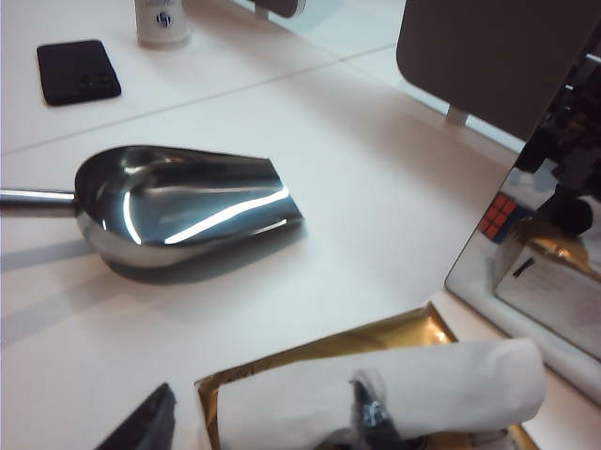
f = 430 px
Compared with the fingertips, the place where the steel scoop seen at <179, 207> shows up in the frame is higher.
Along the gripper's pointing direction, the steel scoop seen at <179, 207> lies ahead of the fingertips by 23 centimetres.
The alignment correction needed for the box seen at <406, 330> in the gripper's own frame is 6 centimetres right and 8 centimetres down.
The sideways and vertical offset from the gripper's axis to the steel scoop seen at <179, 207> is 9 centimetres left and 8 centimetres down.
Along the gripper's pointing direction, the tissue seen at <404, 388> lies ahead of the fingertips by 4 centimetres.
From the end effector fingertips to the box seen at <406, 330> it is 14 centimetres.
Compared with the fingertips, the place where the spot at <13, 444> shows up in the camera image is lower.
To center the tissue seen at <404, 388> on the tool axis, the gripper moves 4 centimetres right and 5 centimetres down.
